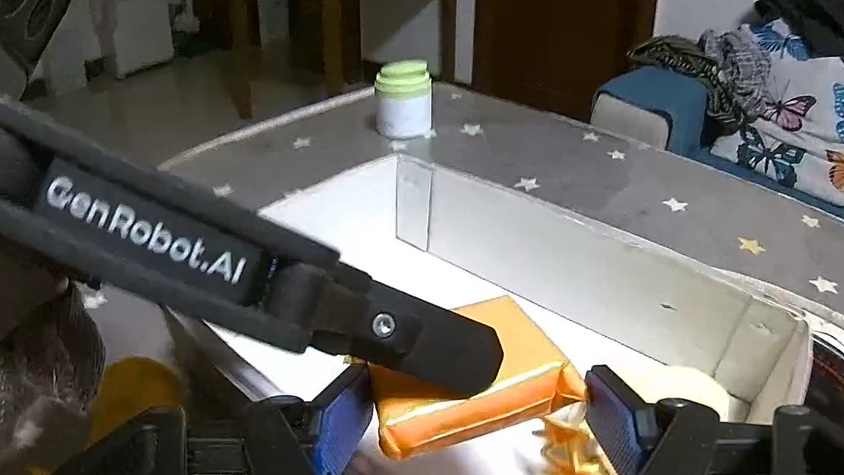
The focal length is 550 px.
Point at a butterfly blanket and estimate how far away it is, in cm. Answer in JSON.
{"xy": [839, 131], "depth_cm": 124.4}
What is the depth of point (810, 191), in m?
1.263
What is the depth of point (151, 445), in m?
0.072
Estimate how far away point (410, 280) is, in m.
0.363
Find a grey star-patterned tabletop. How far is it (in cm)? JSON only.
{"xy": [662, 205], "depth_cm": 48.2}
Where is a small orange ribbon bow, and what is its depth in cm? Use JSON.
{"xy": [574, 459], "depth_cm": 20.6}
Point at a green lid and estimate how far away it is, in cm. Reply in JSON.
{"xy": [404, 78], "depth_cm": 56.1}
